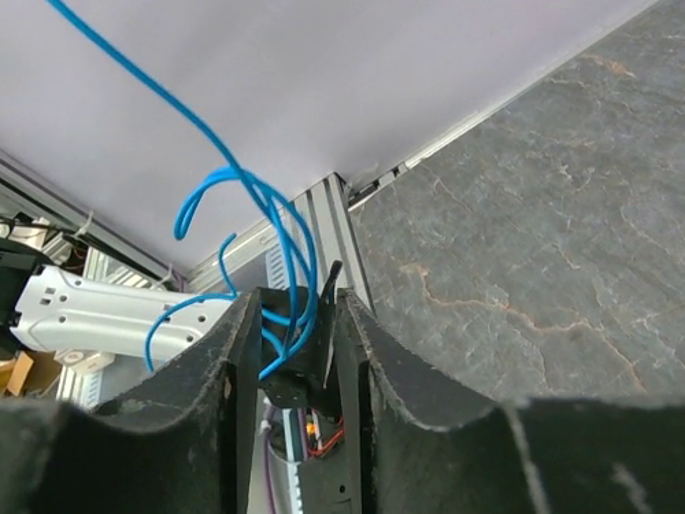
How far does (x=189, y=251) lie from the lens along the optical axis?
0.788 metres

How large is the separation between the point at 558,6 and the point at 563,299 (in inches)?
14.35

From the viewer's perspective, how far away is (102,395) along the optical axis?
77.9cm

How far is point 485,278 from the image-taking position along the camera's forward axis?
506mm

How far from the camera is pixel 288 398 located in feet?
1.429

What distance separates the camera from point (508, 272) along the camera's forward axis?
0.496 m

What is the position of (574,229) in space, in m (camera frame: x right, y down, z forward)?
(0.202, -0.024, 0.480)

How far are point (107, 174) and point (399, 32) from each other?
40.1 cm

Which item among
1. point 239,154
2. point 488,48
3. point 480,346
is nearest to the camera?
point 480,346

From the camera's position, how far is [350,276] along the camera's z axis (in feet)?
1.997

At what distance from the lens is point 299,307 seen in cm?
43.6

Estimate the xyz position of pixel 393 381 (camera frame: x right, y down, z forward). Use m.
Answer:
(0.008, 0.020, 0.087)

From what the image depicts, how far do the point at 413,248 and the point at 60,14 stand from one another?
17.25 inches

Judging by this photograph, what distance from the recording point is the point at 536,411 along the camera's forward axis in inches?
1.39

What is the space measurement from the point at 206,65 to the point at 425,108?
0.906 ft

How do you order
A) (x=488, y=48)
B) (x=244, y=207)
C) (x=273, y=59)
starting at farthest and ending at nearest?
(x=244, y=207) > (x=488, y=48) > (x=273, y=59)

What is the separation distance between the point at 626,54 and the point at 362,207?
1.040 feet

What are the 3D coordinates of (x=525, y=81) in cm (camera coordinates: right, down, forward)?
(20.5, -19.8, 61.0)

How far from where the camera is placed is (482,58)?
2.112ft

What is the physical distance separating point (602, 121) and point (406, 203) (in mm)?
212

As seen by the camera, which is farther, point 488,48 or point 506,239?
point 488,48

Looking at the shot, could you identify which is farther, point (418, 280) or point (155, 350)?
point (418, 280)
